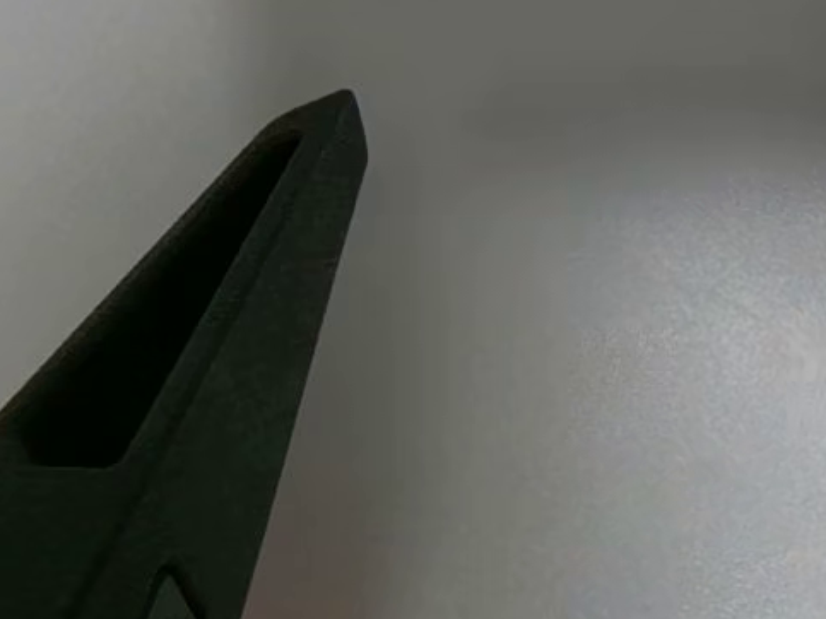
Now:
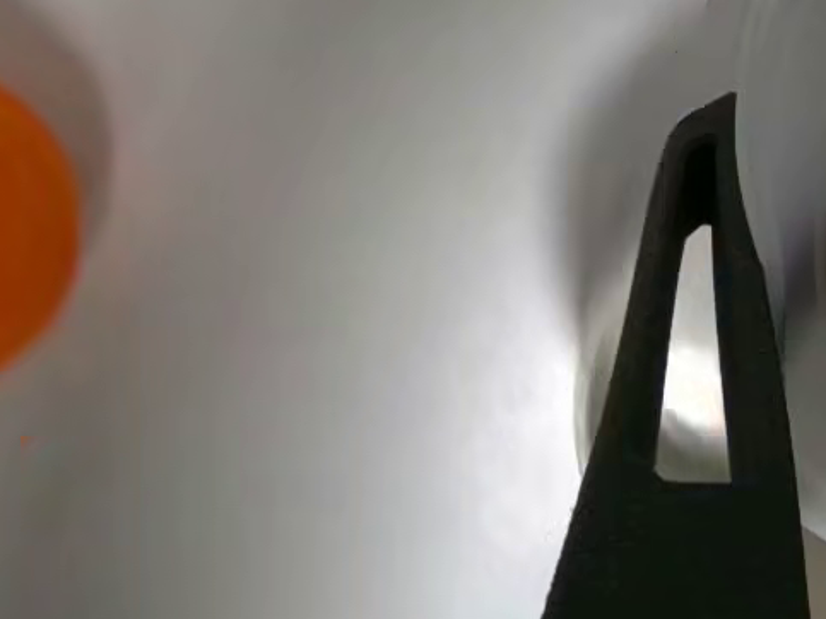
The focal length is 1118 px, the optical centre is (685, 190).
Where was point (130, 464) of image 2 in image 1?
out of view
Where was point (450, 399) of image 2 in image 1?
out of view
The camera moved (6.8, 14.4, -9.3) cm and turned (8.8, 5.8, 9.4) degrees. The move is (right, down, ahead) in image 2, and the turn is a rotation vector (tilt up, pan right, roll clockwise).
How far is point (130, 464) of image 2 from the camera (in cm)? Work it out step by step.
Same point in image 1: out of view, so can't triangulate
Estimated depth: about 26.0 cm
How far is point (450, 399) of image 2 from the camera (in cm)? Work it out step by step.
Same point in image 1: out of view, so can't triangulate
Estimated depth: about 27.3 cm
